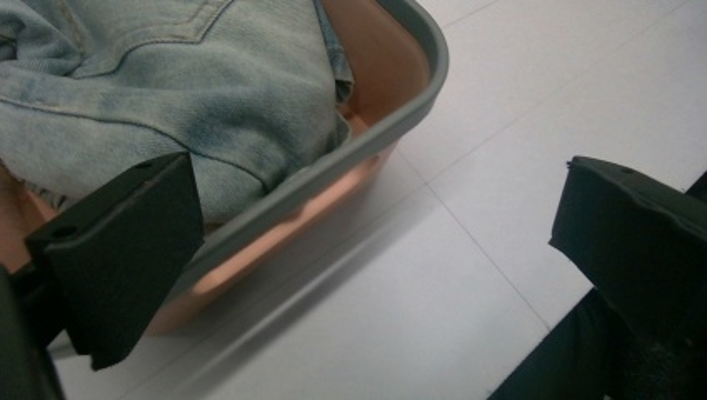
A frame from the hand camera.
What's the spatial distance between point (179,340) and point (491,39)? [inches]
11.5 inches.

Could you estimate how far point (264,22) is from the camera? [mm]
163 millimeters.

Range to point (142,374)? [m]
0.166 meters.

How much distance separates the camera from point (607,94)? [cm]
27.4 centimeters.

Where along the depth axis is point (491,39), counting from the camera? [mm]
279 millimeters.

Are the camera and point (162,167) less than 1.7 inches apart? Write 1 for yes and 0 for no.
0

